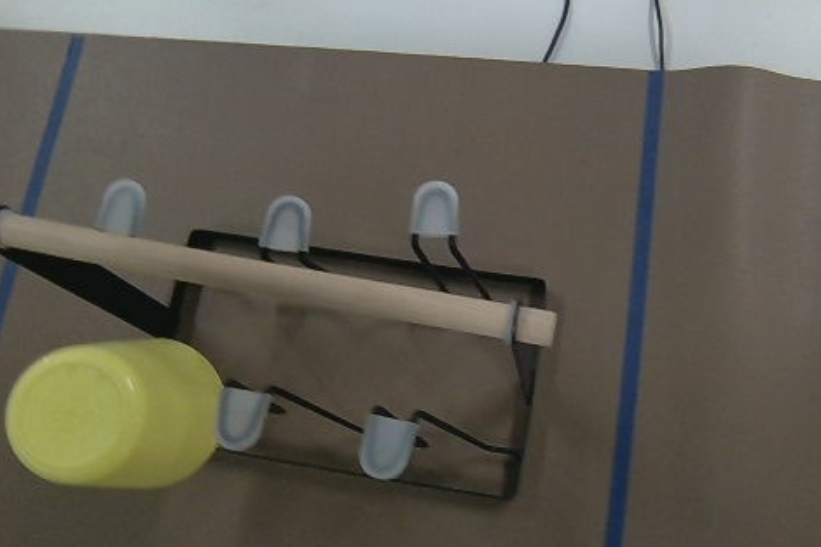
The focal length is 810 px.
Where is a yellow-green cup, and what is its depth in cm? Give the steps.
Pixel: (110, 413)
Edge pixels: (113, 343), (113, 486)
Span in the image = 486 - 343 = 143 px
Actual span ≈ 6.0 cm
Depth = focal length × actual span / span in the image = 810 × 6.0 / 143 = 34.0 cm
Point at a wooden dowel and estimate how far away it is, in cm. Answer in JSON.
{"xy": [304, 287], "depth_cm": 32.0}
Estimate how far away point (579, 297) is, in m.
0.496
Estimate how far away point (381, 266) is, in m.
0.508
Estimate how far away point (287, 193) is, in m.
0.527
